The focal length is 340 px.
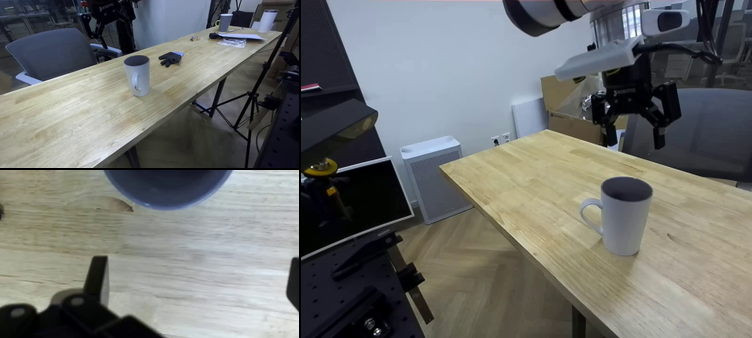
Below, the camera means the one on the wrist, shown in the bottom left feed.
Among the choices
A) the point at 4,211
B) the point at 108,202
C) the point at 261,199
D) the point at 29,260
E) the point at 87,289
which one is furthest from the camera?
the point at 29,260

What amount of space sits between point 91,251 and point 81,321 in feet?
0.906

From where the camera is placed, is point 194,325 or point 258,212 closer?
point 258,212

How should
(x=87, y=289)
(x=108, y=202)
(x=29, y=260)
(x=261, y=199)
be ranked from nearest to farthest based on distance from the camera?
(x=87, y=289), (x=261, y=199), (x=108, y=202), (x=29, y=260)

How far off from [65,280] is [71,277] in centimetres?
1.0

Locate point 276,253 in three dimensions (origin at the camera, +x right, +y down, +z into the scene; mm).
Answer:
(127, -1, 342)

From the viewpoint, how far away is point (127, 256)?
37.2cm

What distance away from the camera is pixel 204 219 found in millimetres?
338

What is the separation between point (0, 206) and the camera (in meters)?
0.372

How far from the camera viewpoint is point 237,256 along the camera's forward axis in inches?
13.77

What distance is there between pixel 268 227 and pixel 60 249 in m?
0.225

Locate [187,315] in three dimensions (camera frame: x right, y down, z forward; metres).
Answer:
(0.044, 0.070, 0.393)

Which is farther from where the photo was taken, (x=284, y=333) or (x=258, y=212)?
(x=284, y=333)

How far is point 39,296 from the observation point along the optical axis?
419 millimetres

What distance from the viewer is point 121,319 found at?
9.9 cm

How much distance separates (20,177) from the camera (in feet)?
1.154

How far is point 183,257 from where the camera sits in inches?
14.23

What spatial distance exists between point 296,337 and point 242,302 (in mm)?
71

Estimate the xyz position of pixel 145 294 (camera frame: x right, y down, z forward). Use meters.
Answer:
(-0.005, 0.046, 0.391)

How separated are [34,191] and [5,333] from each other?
11.23 inches

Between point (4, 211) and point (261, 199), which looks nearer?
point (261, 199)

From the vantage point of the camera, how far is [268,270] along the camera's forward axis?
35.1 cm
